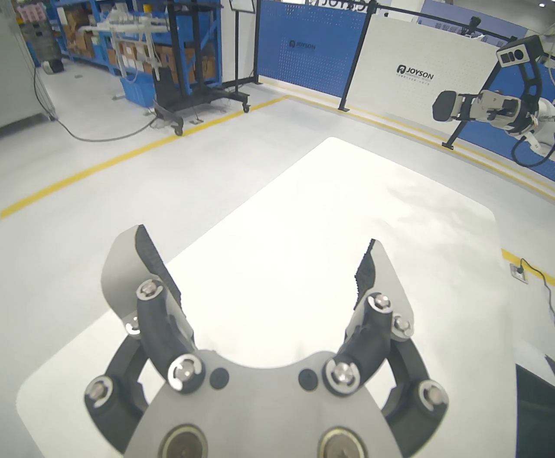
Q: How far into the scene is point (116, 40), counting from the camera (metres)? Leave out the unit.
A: 2.19
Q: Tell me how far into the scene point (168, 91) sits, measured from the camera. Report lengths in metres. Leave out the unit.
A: 1.90
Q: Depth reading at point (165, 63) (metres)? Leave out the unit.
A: 2.29
